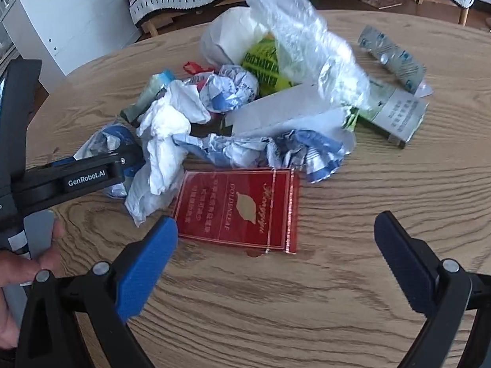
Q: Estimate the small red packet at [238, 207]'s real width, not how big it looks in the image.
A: 5.1 cm.
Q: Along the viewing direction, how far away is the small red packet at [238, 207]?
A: 15.2 cm.
